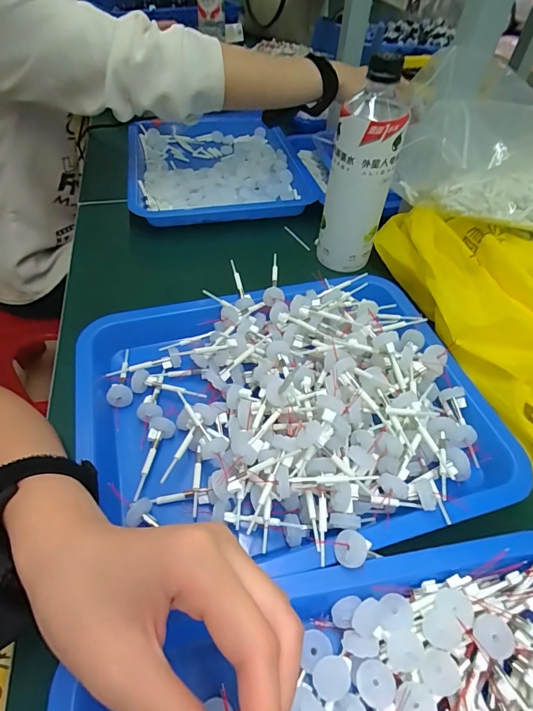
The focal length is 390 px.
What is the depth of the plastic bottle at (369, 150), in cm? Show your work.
Edges: (386, 54), (343, 273)
True size ~ 24.3 cm
Apparent size = sqrt((386 - 343)**2 + (273 - 54)**2) = 223 px
Distance from the camera = focal length * true size / apparent size = 390 * 24.3 / 223 = 42.5 cm
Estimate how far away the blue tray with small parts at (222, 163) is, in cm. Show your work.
Edges: (127, 201), (317, 186)
True size ~ 30.6 cm
Apparent size = sqrt((317 - 127)**2 + (201 - 186)**2) = 191 px
Distance from the camera = focal length * true size / apparent size = 390 * 30.6 / 191 = 62.5 cm
